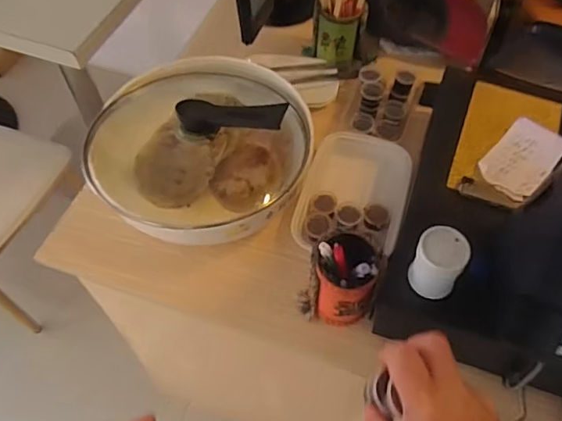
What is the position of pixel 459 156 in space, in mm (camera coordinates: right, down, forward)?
(244, -75, 718)

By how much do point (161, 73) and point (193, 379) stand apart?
741 millimetres

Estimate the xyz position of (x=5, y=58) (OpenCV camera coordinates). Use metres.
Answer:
(-0.914, -0.511, 1.799)

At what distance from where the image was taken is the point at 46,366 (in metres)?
1.519

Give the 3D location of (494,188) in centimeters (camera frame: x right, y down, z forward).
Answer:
(27.6, -2.9, 68.1)

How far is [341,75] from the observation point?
3.026 feet

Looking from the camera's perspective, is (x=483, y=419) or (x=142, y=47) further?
(x=142, y=47)

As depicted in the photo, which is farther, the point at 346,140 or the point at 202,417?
the point at 202,417

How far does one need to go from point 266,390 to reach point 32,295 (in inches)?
26.25

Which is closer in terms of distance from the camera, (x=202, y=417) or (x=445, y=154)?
(x=445, y=154)

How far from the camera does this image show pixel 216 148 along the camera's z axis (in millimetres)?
814

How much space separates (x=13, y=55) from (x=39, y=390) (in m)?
1.061

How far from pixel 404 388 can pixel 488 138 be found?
0.461 meters

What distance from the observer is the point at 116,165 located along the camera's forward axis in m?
0.798

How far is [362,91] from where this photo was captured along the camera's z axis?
0.859m

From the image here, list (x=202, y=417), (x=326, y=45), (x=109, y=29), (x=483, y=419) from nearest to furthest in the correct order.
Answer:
(x=483, y=419), (x=326, y=45), (x=109, y=29), (x=202, y=417)

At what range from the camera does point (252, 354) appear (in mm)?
1201

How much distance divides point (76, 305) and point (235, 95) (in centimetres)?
90.1

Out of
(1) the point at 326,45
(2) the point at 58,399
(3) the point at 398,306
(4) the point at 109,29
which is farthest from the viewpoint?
(2) the point at 58,399

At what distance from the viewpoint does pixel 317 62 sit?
0.930m

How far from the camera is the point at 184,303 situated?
1114 mm

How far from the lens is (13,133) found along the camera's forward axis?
1.399 metres

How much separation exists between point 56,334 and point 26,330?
0.075 m
